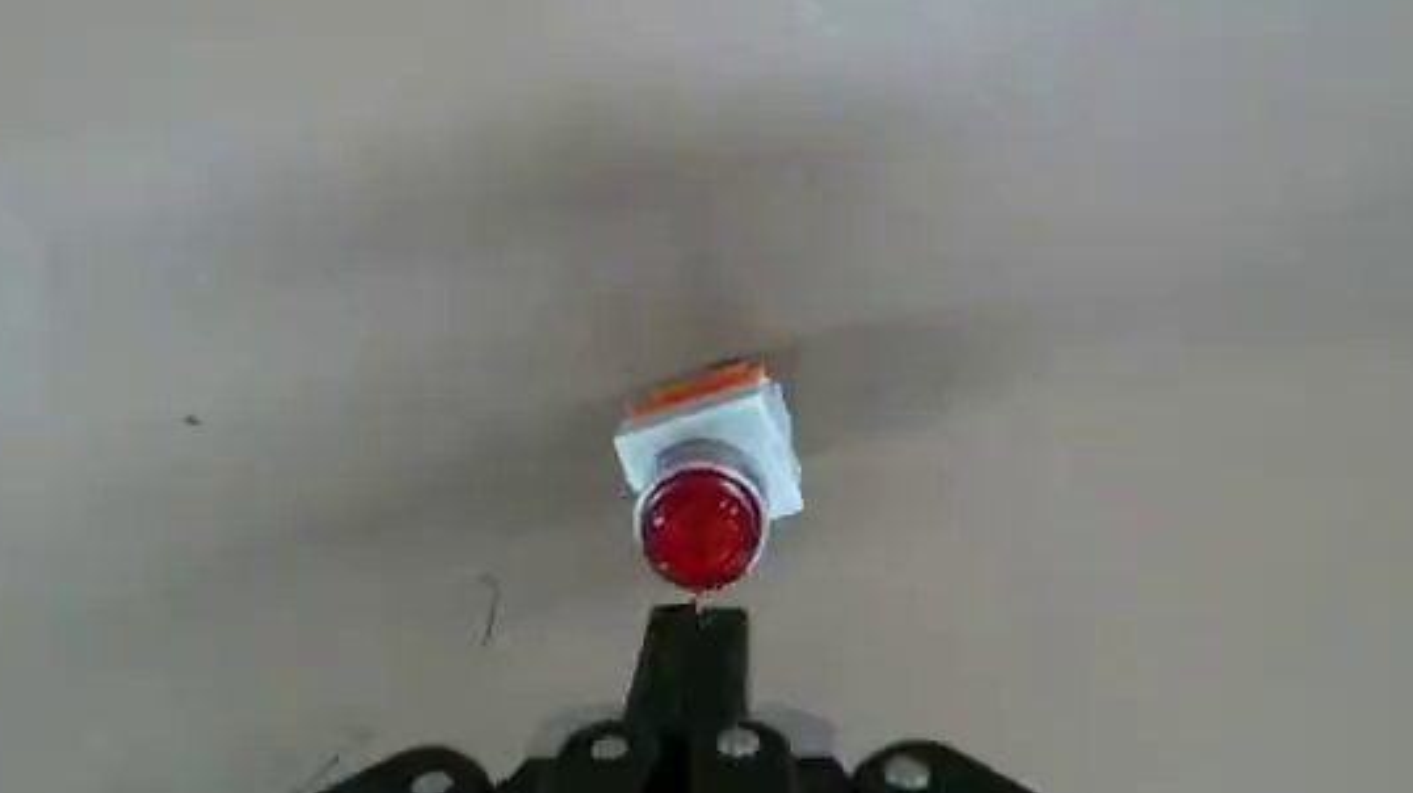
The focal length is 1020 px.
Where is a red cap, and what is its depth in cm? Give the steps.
Position in the image: (702, 513)
Endpoints: (673, 583), (728, 473)
Size in pixels = √((728 - 673)² + (583 - 473)²) = 123 px
True size ≈ 2.4 cm
Distance from the camera = focal length · true size / size in pixels = 1020 · 2.4 / 123 = 19.9 cm
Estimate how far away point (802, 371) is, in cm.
27.5
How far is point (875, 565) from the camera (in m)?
0.286
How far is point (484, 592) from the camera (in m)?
0.290
